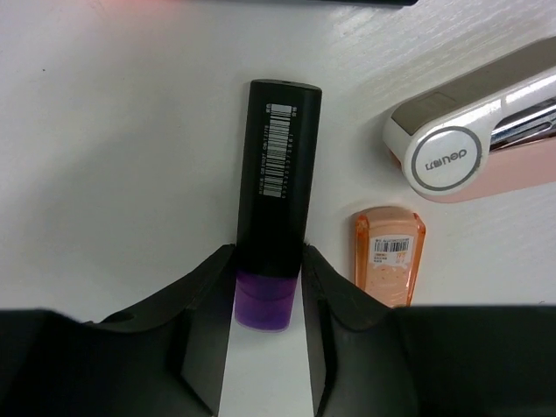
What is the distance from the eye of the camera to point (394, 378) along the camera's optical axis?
0.122 feet

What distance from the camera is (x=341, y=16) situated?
0.354 ft

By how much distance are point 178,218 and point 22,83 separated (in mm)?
72

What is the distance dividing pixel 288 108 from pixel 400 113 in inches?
1.51

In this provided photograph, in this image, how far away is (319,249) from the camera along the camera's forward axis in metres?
0.149

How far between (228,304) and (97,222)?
0.068 metres

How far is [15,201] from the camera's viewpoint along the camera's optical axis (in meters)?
0.144

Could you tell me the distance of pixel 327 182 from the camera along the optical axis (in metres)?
0.134

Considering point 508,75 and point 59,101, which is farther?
point 59,101

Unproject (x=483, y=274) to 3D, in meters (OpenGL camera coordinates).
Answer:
(0.093, -0.030, -0.153)

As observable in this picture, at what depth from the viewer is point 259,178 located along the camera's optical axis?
0.121m

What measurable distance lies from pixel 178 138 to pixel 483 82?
104mm

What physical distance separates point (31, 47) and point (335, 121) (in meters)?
0.106

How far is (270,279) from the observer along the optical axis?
13.8 cm

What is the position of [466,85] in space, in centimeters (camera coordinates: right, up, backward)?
(5.9, 3.9, -10.7)

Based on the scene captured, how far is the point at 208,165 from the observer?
13.3 cm

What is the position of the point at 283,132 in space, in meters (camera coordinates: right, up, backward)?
(0.002, 0.025, -0.114)

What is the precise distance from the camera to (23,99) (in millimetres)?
124

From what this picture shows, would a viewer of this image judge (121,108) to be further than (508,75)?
Yes
